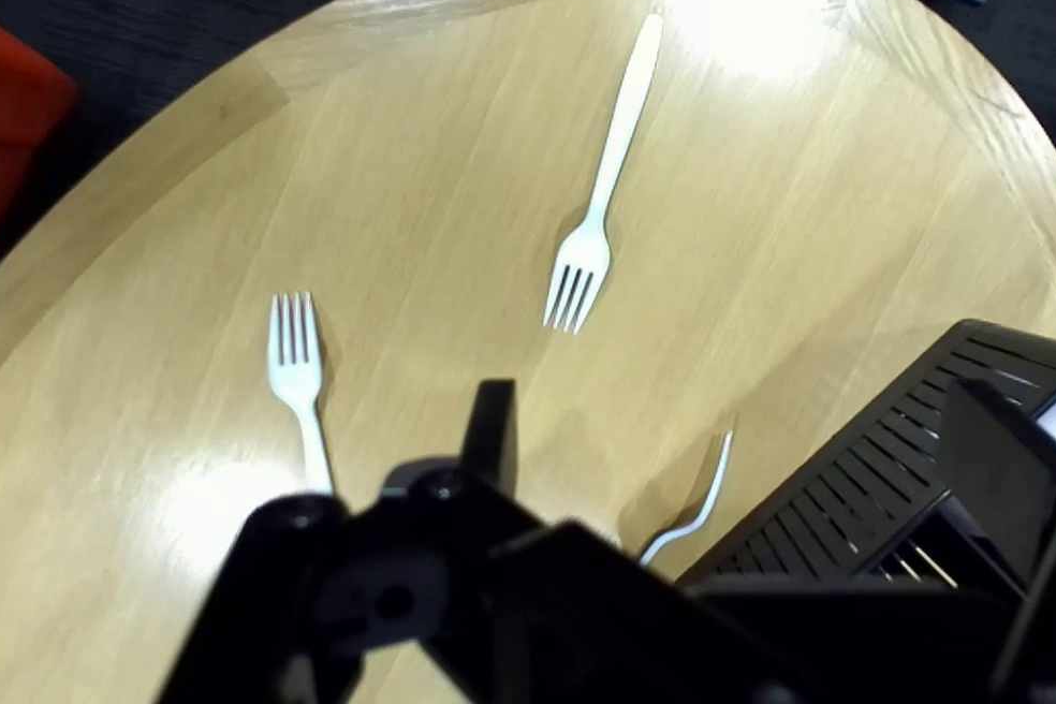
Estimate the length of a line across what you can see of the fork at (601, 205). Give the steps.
Real size ~ 15.8 cm
Edges: (561, 328), (663, 22)
Apparent size = sqrt((663 - 561)**2 + (328 - 22)**2) = 323 px
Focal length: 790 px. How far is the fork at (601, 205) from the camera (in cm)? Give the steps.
Depth = focal length * real size / apparent size = 790 * 15.8 / 323 = 38.6 cm
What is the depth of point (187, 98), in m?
0.367
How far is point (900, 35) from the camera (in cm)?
38.9
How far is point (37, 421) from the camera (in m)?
0.387
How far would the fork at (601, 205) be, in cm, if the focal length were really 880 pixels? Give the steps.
Depth = focal length * real size / apparent size = 880 * 15.8 / 323 = 43.0 cm
